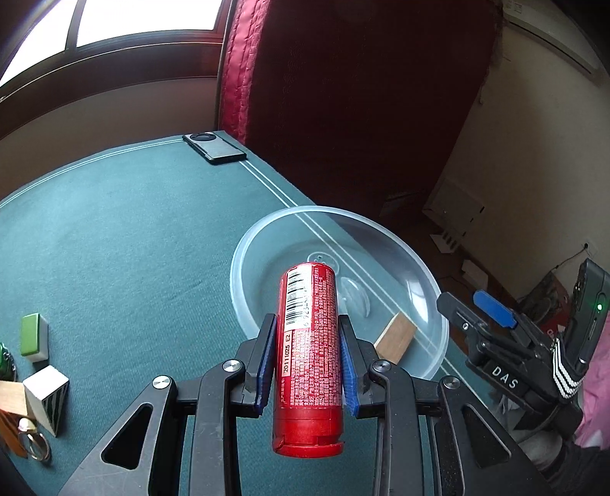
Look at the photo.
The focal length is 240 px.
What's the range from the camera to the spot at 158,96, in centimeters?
44.8 cm
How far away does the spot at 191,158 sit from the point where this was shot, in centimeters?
37.6 cm
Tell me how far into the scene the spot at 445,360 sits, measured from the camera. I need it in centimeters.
21.5 cm
